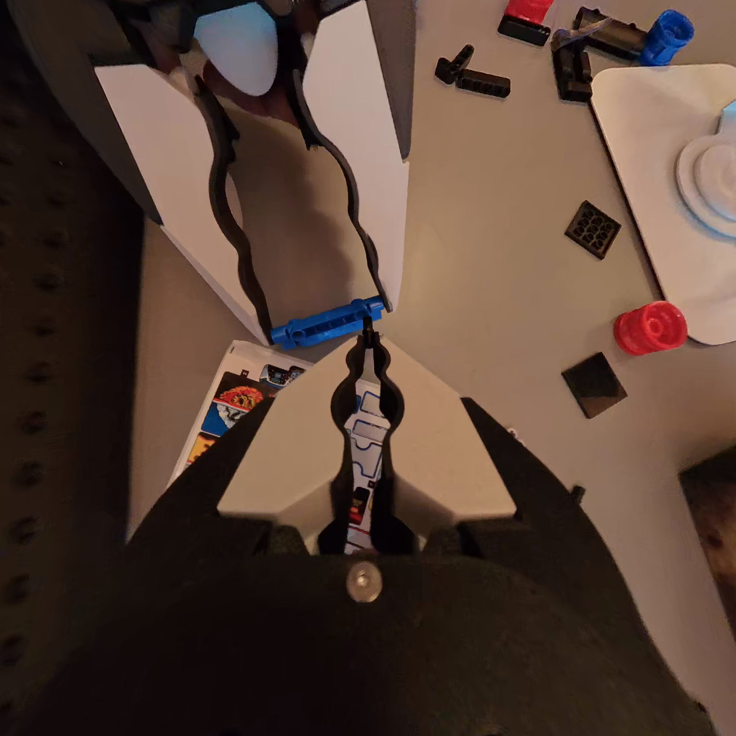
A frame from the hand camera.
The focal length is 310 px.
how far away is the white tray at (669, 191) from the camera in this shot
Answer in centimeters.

22.9 cm or so.

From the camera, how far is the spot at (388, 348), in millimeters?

About 120 mm.

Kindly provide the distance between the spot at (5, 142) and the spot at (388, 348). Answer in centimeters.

roughly 21.4 cm

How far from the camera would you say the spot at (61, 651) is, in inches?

The depth is 4.8 in.

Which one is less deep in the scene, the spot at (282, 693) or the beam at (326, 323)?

Closer: the spot at (282, 693)

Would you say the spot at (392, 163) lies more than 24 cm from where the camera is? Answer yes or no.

no

